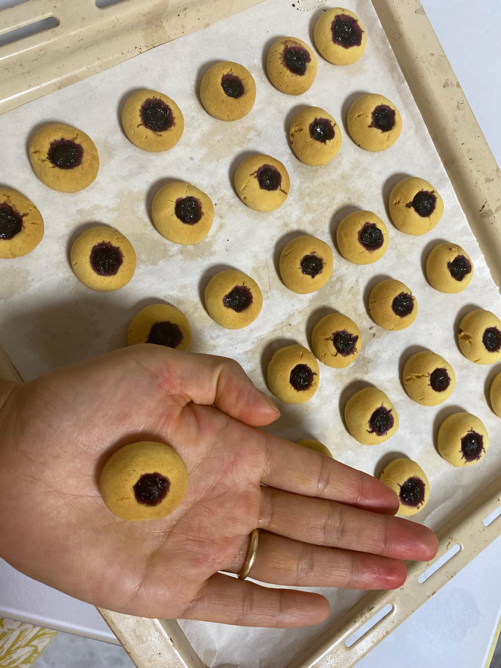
Q1. Can the hand, opened 6 centimeters, get around the round cookie dough ball located at (143, 481)? Write 1 for yes and 0 for no.
A1. 1

Q2. Actual length of the gold ring, please. Roughly is fine.
A2. 2 centimeters

Q3. How much distance separates the camera from the round cookie dough ball located at (143, 481)? Roughly is fine.
A3. 26 centimeters

